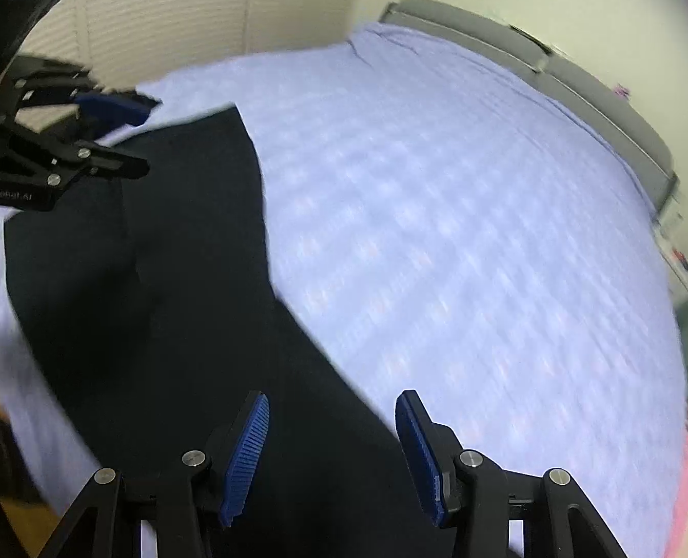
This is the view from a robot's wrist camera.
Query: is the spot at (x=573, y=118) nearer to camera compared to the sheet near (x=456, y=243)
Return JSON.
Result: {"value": false}
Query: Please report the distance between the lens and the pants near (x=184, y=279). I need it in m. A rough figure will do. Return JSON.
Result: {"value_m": 0.26}
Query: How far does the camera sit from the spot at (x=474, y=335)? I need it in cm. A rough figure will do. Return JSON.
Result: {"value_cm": 29}
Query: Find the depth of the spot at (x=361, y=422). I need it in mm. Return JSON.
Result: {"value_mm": 222}
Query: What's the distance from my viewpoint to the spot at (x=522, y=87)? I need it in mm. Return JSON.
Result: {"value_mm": 1018}
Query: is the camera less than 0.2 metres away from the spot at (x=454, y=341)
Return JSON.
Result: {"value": false}
